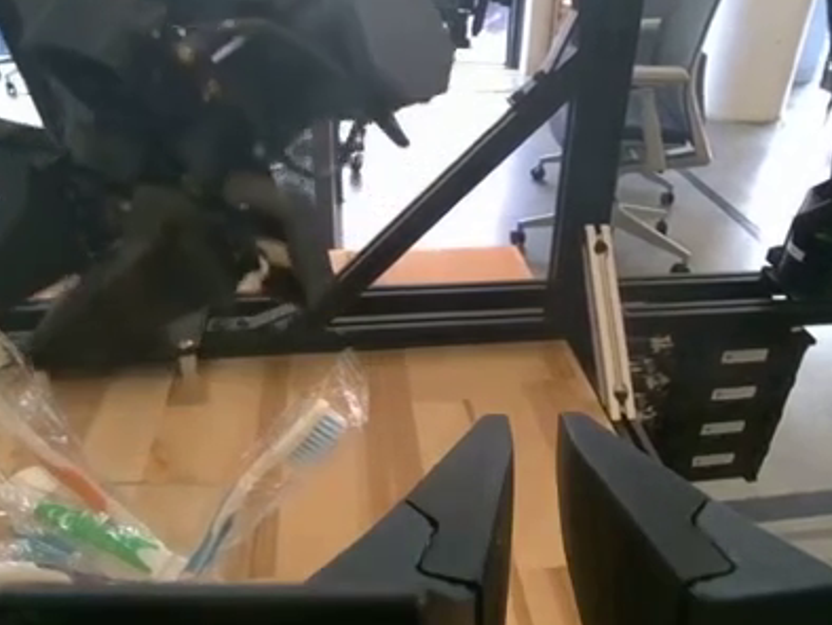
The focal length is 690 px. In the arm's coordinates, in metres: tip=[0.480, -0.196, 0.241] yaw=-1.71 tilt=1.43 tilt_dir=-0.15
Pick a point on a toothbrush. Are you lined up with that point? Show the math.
Toothbrush: at (307, 444)
Spot straight below the gripper: below the image
Error right in the image ≈ -0.067 m
Error up in the image ≈ 0.112 m
Image right, in the arm's axes = (cos(yaw), sin(yaw)) = (cos(-1.71), sin(-1.71)) = (-0.139, -0.990)
Image up, in the arm's axes = (-sin(yaw), cos(yaw)) = (0.990, -0.139)
Move = error right × image right + error up × image up = -0.067 × (-0.139, -0.990) + 0.112 × (0.990, -0.139) = (0.120, 0.051) m
Goal = tip + move = (0.480, -0.196) + (0.120, 0.051) = (0.600, -0.145) m
Distance to move = √(0.120² + 0.051²) = 0.130 m
Lined up (within 0.02 m)? 0.130 ≥ 0.02, so no
